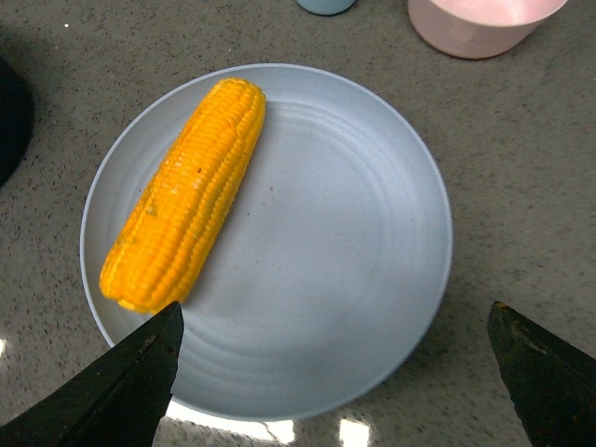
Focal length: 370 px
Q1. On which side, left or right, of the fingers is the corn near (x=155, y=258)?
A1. left

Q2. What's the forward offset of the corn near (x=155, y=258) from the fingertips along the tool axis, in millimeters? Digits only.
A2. 88

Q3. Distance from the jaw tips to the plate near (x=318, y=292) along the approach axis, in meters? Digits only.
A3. 0.106

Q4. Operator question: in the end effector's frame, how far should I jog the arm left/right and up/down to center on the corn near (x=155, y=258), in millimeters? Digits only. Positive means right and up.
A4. [-85, -44]

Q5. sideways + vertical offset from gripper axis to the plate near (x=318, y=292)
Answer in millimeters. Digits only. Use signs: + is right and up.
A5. [4, -83]

